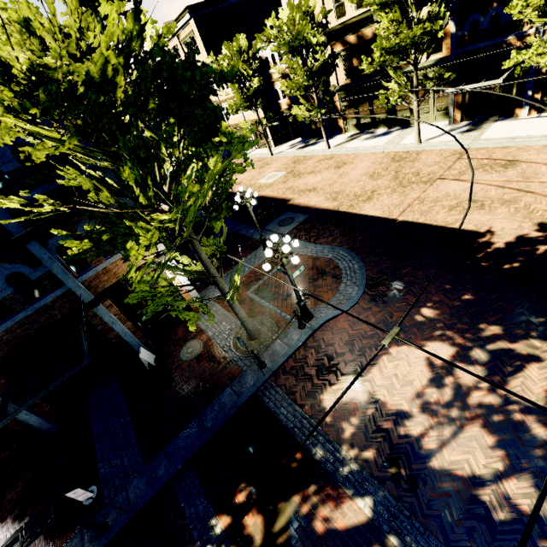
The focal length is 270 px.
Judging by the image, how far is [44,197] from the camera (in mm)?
5480

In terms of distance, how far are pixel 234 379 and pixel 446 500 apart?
612cm

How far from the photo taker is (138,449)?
8391 millimetres

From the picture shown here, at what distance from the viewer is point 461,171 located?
1435 centimetres

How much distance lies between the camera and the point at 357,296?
10172mm

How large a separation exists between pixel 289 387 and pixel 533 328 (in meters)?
6.82

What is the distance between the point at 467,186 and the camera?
13141 millimetres

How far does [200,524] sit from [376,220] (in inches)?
518

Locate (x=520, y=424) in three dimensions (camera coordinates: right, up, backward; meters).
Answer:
(5.30, -3.23, -5.86)

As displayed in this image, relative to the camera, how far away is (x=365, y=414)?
7.06m

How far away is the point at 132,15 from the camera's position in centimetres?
402

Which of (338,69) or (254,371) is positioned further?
(338,69)

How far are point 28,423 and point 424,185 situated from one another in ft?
66.9

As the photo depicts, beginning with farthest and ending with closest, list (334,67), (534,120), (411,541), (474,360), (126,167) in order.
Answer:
1. (334,67)
2. (534,120)
3. (474,360)
4. (411,541)
5. (126,167)

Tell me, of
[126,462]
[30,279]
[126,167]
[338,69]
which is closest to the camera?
[126,167]

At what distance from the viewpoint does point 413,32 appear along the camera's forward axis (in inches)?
538

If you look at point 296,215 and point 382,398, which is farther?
point 296,215

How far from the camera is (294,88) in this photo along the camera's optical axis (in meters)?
20.7

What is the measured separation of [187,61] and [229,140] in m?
1.67

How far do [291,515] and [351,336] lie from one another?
492 cm

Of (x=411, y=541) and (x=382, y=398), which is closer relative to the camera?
(x=411, y=541)

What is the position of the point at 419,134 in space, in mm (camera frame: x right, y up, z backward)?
(9682, 9228, -18172)

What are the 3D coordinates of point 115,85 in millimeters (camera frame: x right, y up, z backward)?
(-2642, 3143, -4582)
